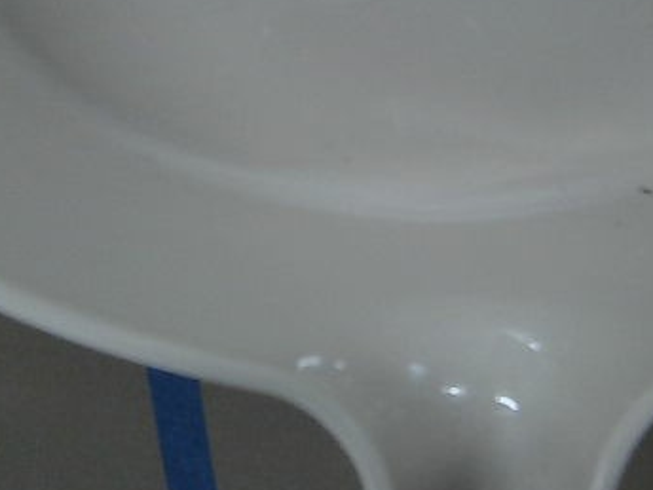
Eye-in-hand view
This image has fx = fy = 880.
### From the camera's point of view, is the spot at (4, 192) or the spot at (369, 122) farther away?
spot at (369, 122)

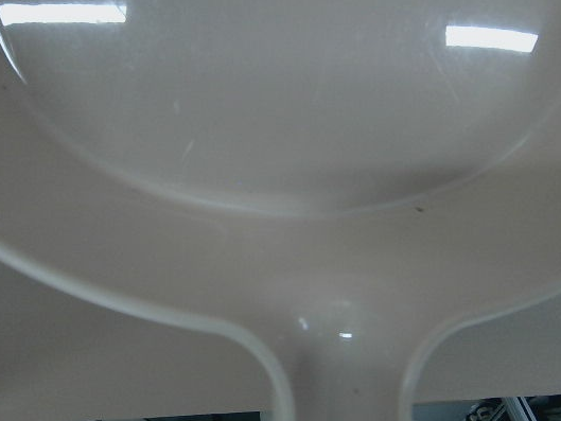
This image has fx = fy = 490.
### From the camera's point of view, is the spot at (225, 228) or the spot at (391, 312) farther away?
spot at (225, 228)

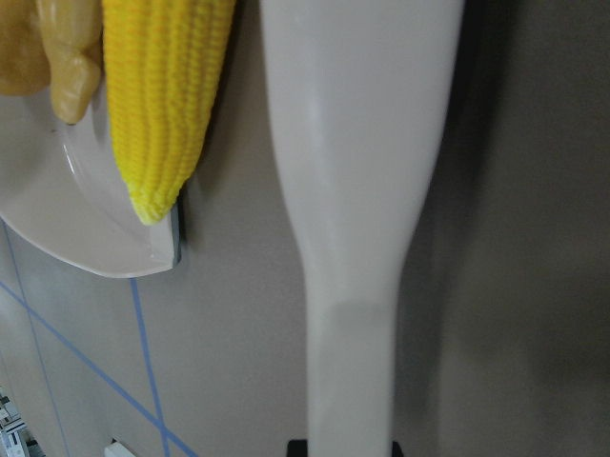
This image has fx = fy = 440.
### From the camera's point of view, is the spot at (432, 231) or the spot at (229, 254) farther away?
spot at (229, 254)

